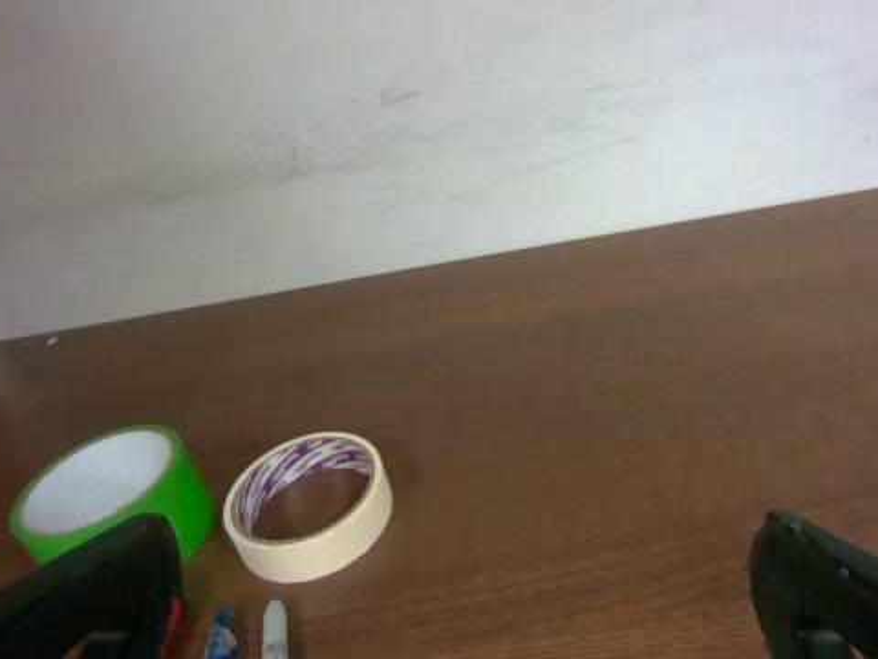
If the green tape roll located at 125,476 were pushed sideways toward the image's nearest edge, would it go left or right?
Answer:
Left.
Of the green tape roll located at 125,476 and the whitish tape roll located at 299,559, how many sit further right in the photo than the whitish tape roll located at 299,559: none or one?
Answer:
None.
